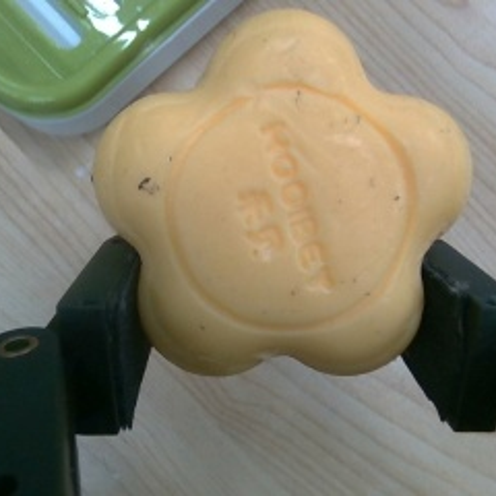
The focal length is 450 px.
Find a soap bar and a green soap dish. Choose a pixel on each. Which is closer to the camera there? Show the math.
Soap bar: pixel (284, 174), depth ≈ 6.6 cm
Green soap dish: pixel (60, 56), depth ≈ 14.3 cm
Depths: 6.6 < 14.3
Closer to the camera: soap bar
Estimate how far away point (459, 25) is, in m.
0.171
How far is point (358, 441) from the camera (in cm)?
16.5
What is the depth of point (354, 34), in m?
0.167
